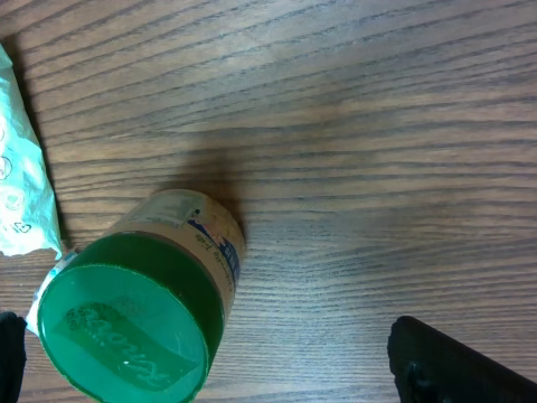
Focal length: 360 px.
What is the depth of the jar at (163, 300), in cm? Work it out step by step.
Real size ≈ 6.1 cm
Edges: (65, 268), (226, 322)
Size in pixels = sqrt((226 - 65)^2 + (322 - 268)^2) = 170 px
Depth = focal length * real size / size in pixels = 360 * 6.1 / 170 = 12.9 cm
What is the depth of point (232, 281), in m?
0.16
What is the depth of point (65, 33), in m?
0.18
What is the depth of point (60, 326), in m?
0.13
